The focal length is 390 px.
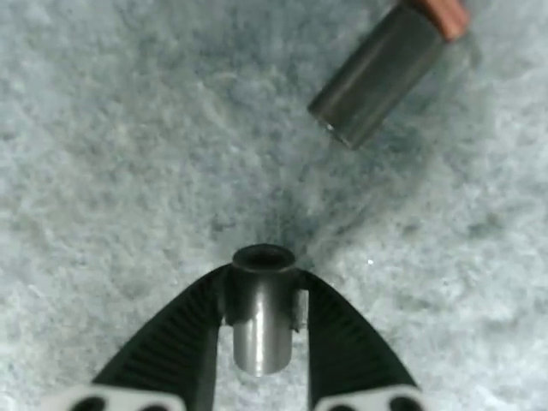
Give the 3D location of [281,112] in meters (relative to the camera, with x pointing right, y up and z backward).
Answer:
(-0.001, 0.027, -0.112)

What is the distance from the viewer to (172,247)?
4.84 inches

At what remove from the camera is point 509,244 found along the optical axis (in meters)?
0.127

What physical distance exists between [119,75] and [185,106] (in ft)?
0.062

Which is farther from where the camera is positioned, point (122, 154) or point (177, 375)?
point (122, 154)

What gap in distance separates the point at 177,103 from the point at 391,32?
60 millimetres

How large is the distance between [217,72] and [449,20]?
2.47 inches

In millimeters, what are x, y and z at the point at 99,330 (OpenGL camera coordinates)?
(-63, -42, -131)

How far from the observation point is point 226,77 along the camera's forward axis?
108mm

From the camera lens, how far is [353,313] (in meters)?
0.103

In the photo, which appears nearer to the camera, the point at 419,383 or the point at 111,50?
the point at 111,50

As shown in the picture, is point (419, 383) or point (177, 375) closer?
point (177, 375)

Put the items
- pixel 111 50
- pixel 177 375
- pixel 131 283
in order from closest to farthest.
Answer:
pixel 177 375 → pixel 111 50 → pixel 131 283

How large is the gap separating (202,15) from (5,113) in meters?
0.062

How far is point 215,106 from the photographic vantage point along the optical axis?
0.110 metres

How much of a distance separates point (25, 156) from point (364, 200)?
0.332 ft

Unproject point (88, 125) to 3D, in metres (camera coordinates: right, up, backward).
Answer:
(-0.056, 0.023, -0.110)

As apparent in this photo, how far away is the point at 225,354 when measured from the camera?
0.441 ft

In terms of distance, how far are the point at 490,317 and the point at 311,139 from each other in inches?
3.48

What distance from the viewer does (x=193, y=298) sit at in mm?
105

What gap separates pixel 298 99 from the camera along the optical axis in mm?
111

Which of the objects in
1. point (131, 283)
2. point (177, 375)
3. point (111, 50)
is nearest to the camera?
point (177, 375)

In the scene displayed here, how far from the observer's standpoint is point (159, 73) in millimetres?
107
